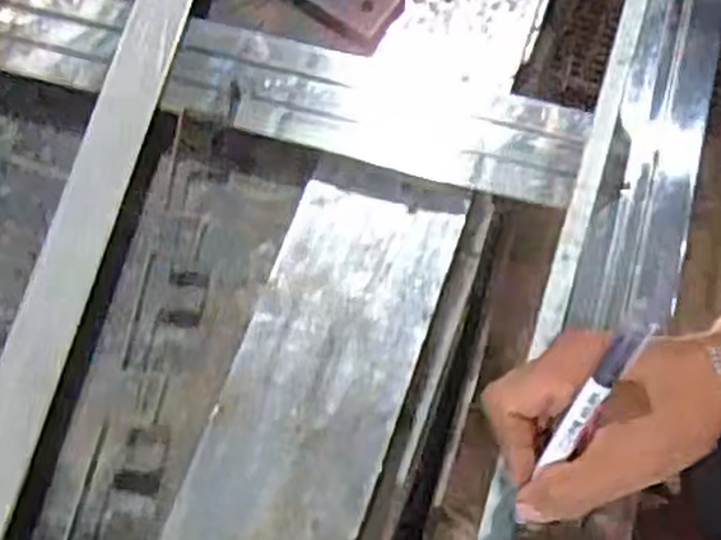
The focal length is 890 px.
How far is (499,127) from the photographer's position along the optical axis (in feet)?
1.97

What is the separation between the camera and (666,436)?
0.42 metres

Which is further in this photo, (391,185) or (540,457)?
(391,185)

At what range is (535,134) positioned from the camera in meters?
0.60

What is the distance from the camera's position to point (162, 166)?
627mm

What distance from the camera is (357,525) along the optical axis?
54.4 centimetres

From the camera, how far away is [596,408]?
422mm

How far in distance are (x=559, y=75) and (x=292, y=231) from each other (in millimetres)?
1064

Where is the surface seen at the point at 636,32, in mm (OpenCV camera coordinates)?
(198, -170, 619)

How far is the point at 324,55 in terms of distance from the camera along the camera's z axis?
24.59 inches

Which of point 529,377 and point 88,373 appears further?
point 88,373

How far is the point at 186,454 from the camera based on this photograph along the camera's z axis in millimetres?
566

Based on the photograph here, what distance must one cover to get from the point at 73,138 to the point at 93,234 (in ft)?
0.30

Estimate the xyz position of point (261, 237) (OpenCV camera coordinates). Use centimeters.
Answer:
(-6.7, -2.3, 61.2)

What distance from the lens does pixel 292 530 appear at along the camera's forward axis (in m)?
0.54

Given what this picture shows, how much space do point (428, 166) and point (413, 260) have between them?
0.210 ft

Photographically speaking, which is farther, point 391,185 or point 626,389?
point 391,185

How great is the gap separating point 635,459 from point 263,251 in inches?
11.36

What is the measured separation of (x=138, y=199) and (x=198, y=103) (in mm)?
78

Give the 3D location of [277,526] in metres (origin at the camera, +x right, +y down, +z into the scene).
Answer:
(-0.049, 0.150, 0.545)

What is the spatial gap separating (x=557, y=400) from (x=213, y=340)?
24.9 centimetres
